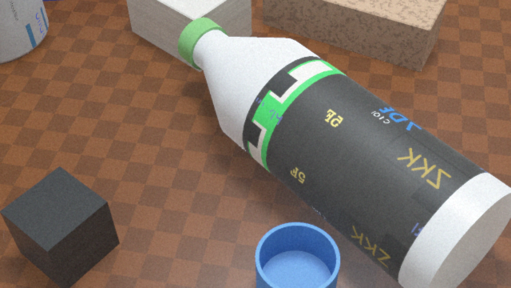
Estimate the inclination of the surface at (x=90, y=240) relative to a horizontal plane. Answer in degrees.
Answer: 90°
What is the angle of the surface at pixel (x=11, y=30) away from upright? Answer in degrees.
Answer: 0°
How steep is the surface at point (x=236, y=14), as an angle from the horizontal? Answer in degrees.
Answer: 90°
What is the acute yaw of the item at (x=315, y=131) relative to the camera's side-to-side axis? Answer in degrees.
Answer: 49°
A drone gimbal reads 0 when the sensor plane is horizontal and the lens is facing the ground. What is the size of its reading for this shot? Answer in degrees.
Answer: 42°
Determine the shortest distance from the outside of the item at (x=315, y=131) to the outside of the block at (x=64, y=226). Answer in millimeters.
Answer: 79 mm
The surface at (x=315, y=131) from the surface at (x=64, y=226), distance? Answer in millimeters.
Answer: 130 mm
